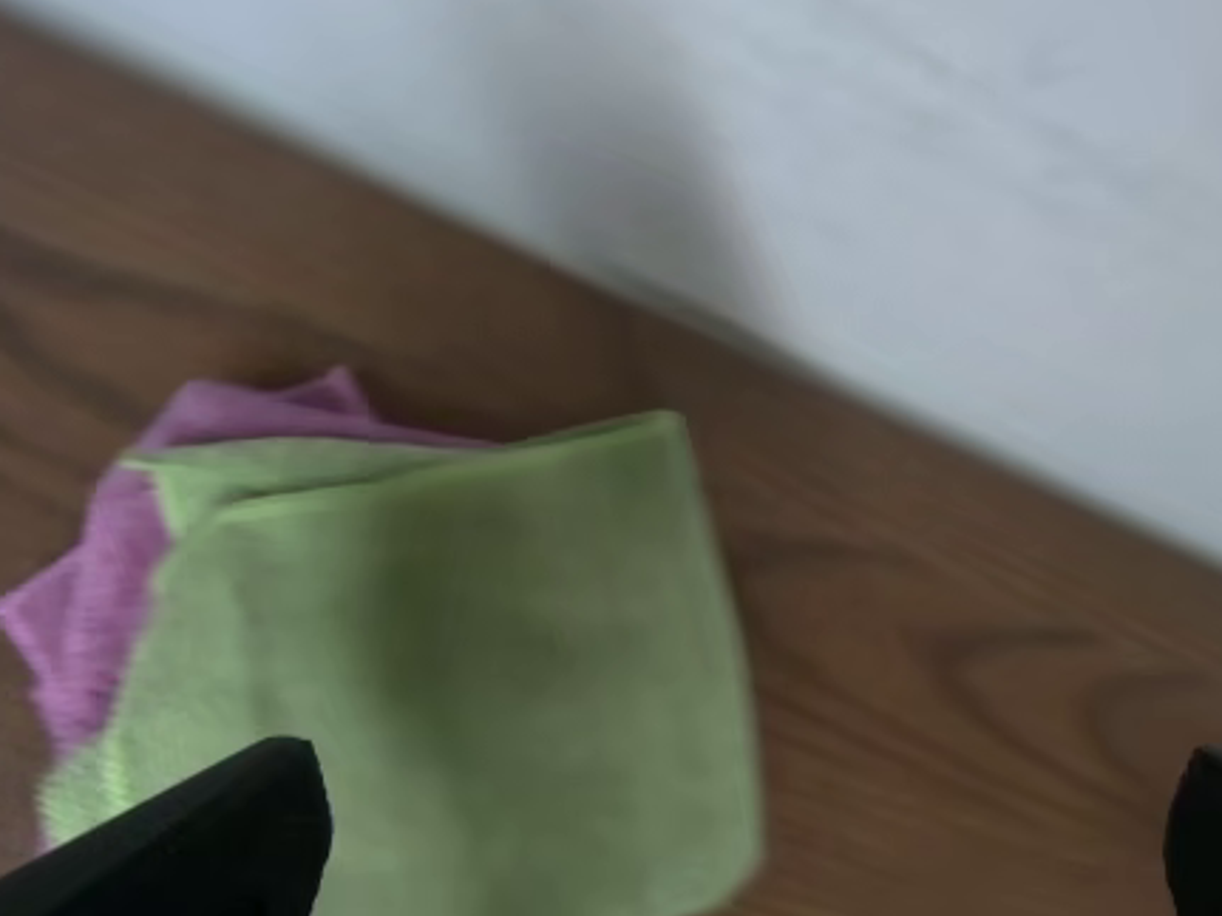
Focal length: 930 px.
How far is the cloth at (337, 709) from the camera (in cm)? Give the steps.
Physical span ≈ 15.0 cm
Endpoints: (106, 726), (742, 682)
Apparent span = √((742 - 106)² + (726 - 682)²) = 638 px
Distance = focal length · physical span / apparent span = 930 · 15.0 / 638 = 21.9 cm
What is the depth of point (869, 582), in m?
0.409
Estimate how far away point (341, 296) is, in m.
0.345
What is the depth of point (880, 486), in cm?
42.9
